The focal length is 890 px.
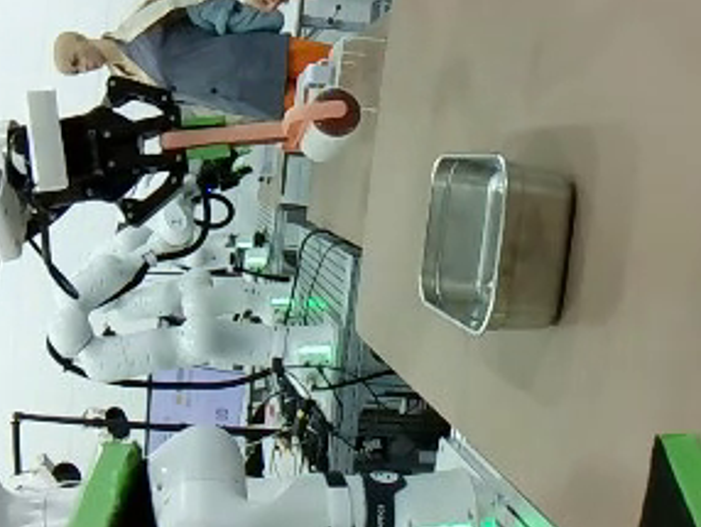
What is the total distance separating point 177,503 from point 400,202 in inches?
17.39

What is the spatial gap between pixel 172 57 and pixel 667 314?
9.325 feet

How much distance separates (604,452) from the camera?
20.65 inches

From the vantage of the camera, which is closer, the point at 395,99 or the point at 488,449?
the point at 488,449

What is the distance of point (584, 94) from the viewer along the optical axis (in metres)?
0.601

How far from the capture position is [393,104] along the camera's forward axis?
3.781 ft

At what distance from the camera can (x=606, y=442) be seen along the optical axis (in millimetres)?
526

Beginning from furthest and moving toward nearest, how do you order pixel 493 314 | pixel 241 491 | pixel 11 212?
pixel 241 491, pixel 11 212, pixel 493 314

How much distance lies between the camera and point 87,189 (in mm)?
721

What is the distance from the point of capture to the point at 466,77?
856 mm

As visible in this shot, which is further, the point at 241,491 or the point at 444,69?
the point at 241,491

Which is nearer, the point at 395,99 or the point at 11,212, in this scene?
the point at 11,212

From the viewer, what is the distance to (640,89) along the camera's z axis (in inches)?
20.52

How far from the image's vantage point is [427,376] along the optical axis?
2.940 ft

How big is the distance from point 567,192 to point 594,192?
2.9cm

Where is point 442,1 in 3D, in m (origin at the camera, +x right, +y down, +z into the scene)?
(0.102, -0.296, 0.971)

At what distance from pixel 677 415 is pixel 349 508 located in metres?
0.664

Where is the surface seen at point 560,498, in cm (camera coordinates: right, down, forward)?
(14.0, 16.0, 57.6)

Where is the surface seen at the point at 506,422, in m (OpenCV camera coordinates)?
(0.121, 0.126, 0.686)

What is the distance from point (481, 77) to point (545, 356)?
307mm

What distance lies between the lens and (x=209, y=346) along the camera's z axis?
2.149 meters

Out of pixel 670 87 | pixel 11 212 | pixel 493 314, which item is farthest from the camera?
pixel 11 212

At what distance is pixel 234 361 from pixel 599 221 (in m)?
1.725
